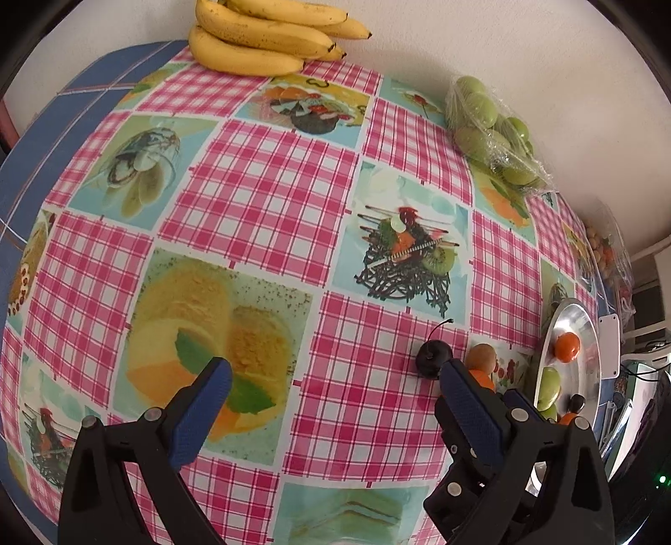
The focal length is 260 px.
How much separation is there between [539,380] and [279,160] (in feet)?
0.946

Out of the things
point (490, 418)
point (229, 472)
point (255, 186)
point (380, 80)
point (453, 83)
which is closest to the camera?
point (490, 418)

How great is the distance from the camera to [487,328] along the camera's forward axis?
0.644 ft

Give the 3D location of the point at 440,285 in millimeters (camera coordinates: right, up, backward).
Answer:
(85, 2, -194)

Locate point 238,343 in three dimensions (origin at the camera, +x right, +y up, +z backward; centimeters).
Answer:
(-5.8, -3.3, -14.5)

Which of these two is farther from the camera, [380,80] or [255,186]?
[380,80]

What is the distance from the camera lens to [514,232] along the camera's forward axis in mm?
239

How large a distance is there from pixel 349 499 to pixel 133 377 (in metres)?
0.165

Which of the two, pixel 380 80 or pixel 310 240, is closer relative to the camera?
pixel 310 240

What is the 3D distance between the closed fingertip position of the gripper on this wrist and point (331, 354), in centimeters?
2.9

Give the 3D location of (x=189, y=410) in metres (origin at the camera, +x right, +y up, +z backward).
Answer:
(-0.048, -0.041, -0.069)

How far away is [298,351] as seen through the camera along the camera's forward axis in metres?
0.154

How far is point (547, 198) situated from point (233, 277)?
477mm

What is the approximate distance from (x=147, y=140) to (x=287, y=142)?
0.439ft

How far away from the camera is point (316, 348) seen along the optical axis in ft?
0.516

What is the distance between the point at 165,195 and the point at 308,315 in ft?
0.461

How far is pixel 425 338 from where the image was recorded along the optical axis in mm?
178

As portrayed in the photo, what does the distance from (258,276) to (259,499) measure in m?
0.149

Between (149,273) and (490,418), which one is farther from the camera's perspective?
(149,273)

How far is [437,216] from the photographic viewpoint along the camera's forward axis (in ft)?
0.688

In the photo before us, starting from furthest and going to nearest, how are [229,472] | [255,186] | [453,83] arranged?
[453,83], [255,186], [229,472]

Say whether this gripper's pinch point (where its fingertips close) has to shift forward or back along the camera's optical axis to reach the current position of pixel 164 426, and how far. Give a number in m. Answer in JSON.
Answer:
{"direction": "back", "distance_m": 0.071}

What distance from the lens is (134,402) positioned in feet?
0.379

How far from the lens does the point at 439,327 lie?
18.3 cm

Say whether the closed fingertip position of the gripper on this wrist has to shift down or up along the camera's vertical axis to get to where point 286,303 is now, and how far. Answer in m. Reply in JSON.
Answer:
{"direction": "up", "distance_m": 0.025}

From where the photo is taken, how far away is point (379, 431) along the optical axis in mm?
152

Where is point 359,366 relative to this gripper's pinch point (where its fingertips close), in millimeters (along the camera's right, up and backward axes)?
(16, -16, -30)
